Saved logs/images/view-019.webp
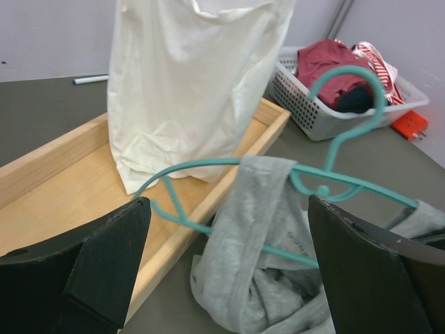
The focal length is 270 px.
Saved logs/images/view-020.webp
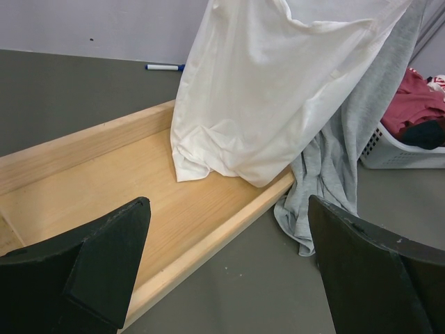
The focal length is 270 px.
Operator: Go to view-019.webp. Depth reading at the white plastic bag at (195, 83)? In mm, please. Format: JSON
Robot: {"value_mm": 340}
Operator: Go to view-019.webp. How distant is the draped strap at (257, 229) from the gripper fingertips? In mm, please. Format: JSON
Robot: {"value_mm": 116}
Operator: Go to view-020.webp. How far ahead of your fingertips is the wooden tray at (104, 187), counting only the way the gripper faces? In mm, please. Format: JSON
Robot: {"value_mm": 137}
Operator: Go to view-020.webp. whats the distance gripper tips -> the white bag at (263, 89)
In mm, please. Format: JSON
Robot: {"value_mm": 238}
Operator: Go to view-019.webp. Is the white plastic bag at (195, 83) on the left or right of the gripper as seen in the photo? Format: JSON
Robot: {"value": "left"}
